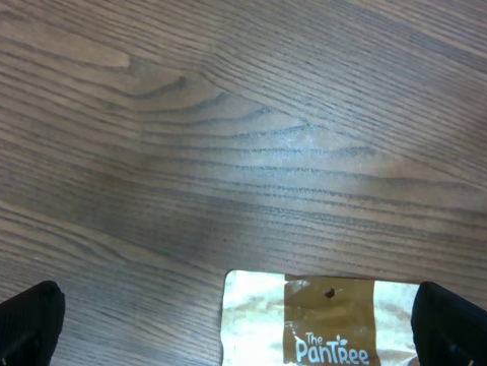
forward gap from fingertips along the gripper's axis to the tan snack pouch at [300, 319] (metres) = 0.11
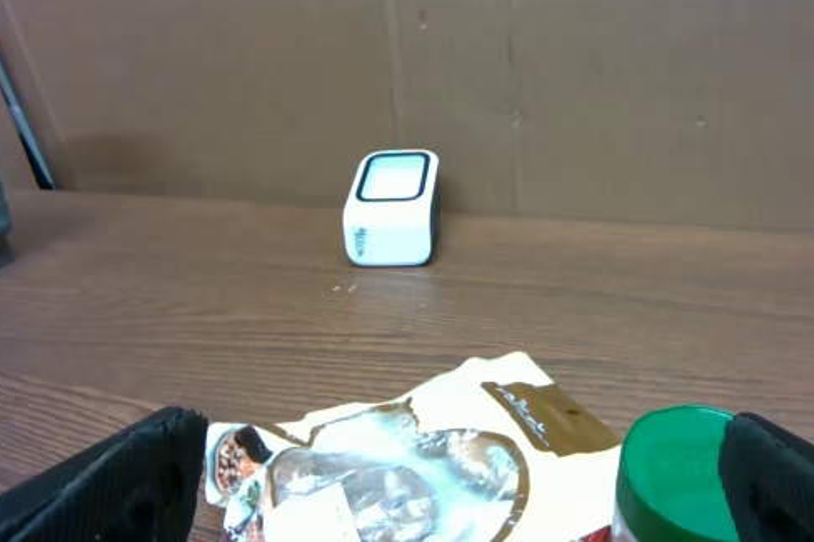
forward gap from fingertips along the gripper's axis to the green-lidded jar at [671, 492] (metres) = 0.07
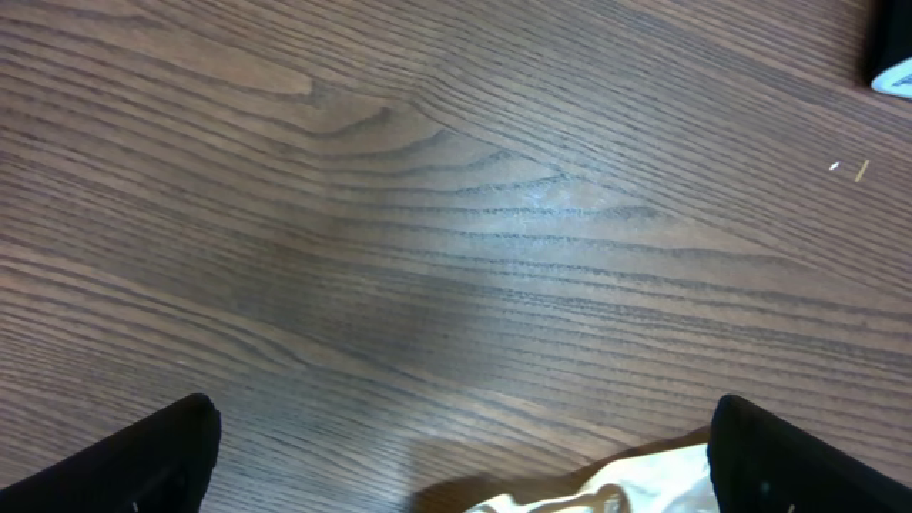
forward gap from fingertips along the gripper's axis to the white barcode scanner at [891, 73] (metres) = 0.18
